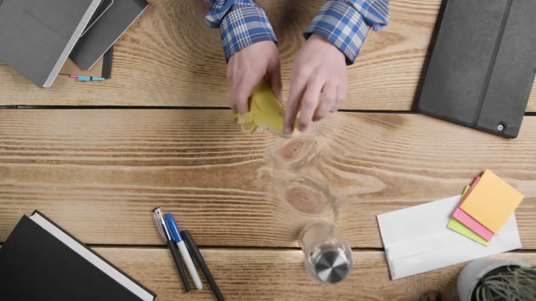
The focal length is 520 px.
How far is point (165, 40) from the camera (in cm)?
86.1
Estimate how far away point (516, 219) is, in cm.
84.4
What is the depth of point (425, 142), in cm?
85.4
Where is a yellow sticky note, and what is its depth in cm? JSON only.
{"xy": [492, 201], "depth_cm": 84.1}
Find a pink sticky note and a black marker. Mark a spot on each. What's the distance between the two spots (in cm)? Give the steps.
Pink sticky note: at (470, 219), depth ≈ 83.7 cm
Black marker: at (171, 246), depth ≈ 82.7 cm
Difference across the image ≈ 47.9 cm
Depth difference = 83.7 − 82.7 = 1.0 cm
Total distance = √(difference across the image² + depth difference²) = √(47.9² + 1.0²) = 47.9 cm
